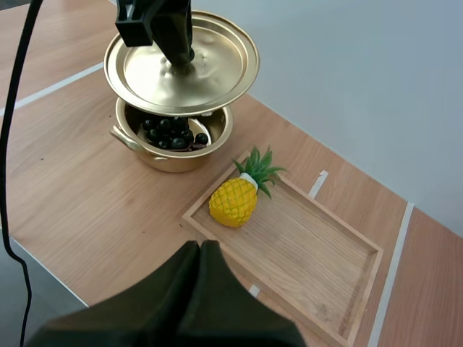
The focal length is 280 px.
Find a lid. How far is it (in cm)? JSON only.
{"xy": [203, 86], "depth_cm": 30.3}
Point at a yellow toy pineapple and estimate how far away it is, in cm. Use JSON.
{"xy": [234, 202], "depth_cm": 35.3}
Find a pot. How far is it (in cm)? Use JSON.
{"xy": [218, 124], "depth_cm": 44.8}
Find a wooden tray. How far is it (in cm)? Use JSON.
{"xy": [312, 264], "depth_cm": 39.6}
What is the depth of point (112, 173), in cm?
40.5
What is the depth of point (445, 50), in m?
0.35
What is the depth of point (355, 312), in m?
0.36
